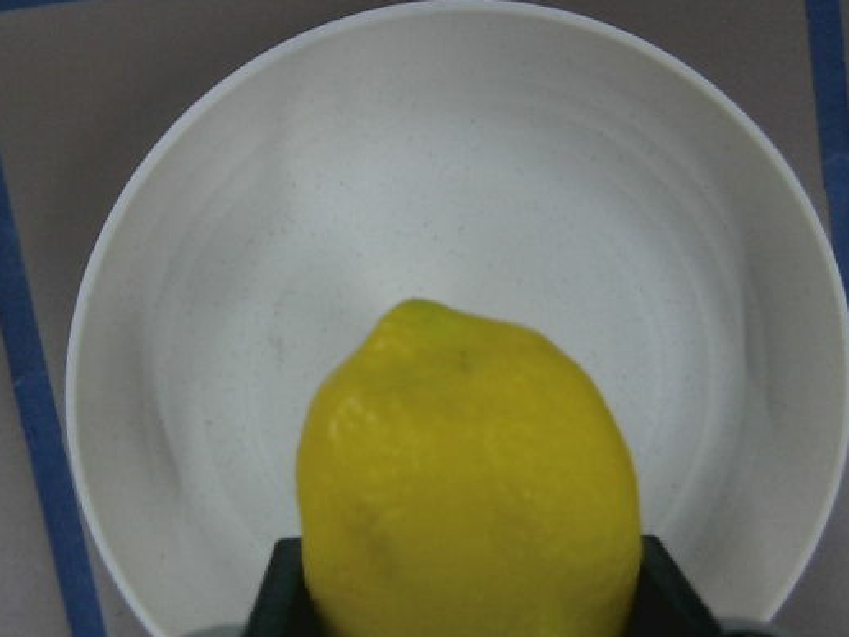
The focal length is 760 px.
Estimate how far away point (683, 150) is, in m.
0.199
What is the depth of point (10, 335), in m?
0.208
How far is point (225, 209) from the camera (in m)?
0.200
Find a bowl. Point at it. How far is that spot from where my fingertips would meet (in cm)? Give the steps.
Where the fingertips would meet: pixel (466, 579), depth ≈ 16.0 cm
Bowl: pixel (506, 160), depth ≈ 20.6 cm
Forward = object depth - fingertip depth = 20.6 - 16.0 = 4.6 cm
Right of the fingertips ≈ 1.4 cm
Down from the fingertips ≈ -9.6 cm
Total distance = √(forward² + right² + down²) = √(4.6² + 1.4² + (-9.6)²) = 10.7 cm
